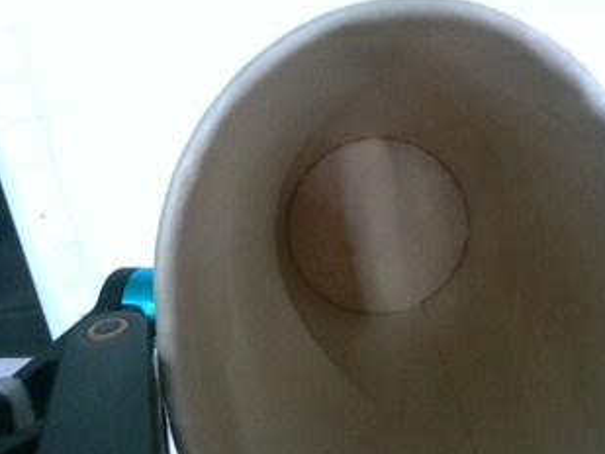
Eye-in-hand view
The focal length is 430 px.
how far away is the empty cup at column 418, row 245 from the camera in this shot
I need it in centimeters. About 16.1 cm
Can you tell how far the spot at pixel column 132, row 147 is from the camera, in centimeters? About 19.8 cm
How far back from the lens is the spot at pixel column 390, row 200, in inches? About 6.3 in
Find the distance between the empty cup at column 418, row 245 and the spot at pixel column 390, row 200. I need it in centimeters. About 2.0 cm
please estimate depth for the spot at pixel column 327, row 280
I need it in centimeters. About 16.5 cm
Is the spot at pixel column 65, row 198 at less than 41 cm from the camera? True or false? True
